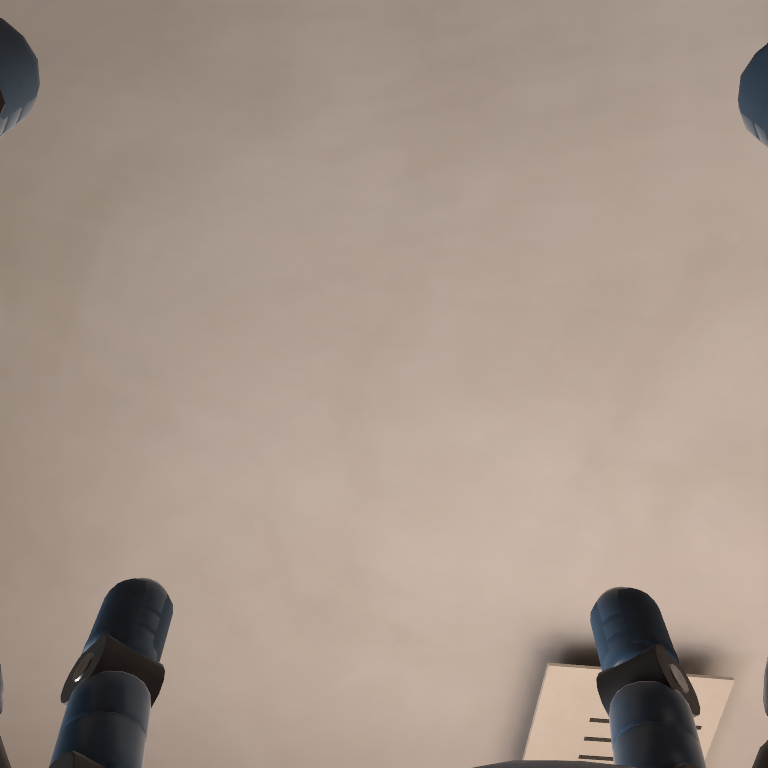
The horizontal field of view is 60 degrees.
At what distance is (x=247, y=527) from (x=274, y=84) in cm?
67.1

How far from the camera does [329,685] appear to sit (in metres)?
1.199

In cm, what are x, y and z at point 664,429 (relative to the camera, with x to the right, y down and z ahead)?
(45.2, 7.3, 106.9)

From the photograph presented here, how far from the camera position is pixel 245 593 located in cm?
112.9

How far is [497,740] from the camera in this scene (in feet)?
4.133

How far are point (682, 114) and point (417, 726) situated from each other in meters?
1.118

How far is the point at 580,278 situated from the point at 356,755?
96.4 cm

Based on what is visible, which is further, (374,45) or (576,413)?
(576,413)

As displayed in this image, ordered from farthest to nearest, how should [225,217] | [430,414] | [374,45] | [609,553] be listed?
[609,553] → [430,414] → [225,217] → [374,45]

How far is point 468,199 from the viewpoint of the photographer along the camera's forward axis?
939 mm

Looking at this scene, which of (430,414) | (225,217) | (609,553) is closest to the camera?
(225,217)

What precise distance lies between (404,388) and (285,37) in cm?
51.1

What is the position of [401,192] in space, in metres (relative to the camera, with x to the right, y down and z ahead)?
(0.025, -0.269, 0.932)

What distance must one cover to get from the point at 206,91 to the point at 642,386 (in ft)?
2.522

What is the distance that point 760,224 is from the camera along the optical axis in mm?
971

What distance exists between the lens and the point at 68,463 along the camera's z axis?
3.404 ft

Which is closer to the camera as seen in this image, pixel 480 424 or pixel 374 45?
pixel 374 45

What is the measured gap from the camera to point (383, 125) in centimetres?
90.3

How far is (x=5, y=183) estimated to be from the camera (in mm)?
903

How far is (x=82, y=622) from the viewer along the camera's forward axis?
3.713ft

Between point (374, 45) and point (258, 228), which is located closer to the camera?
point (374, 45)

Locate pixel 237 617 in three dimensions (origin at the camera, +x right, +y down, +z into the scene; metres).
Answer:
(-0.252, 0.402, 1.144)

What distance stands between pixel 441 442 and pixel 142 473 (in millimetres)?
476
